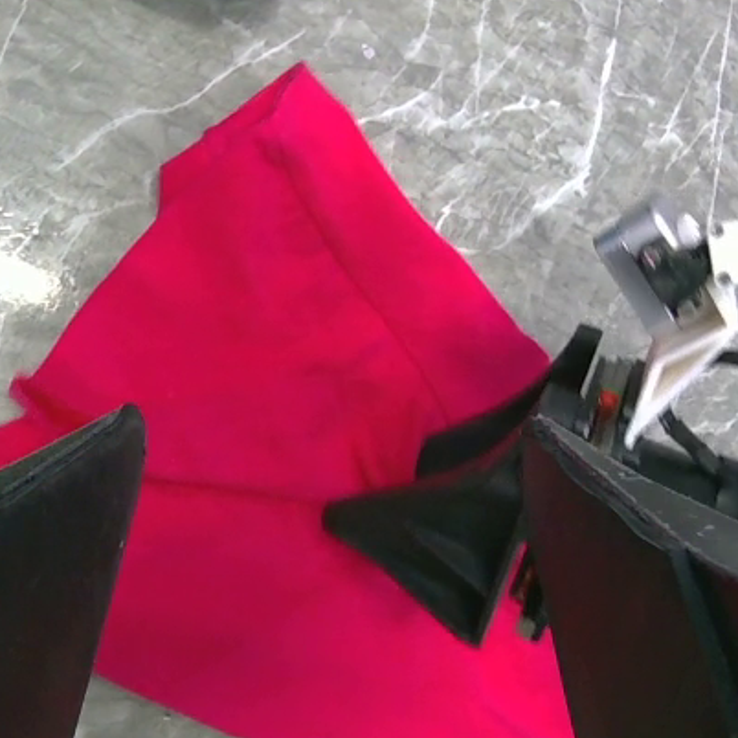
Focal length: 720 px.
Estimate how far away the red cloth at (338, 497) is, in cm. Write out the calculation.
Real span ≈ 24.7 cm
Endpoints: (117, 682), (528, 340)
Span in the image = √((528 - 117)² + (682 - 340)²) = 535 px
Depth = focal length × real span / span in the image = 720 × 24.7 / 535 = 33.2 cm
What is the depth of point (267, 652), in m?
0.307
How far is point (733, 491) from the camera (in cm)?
23.4
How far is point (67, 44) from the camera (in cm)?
28.5
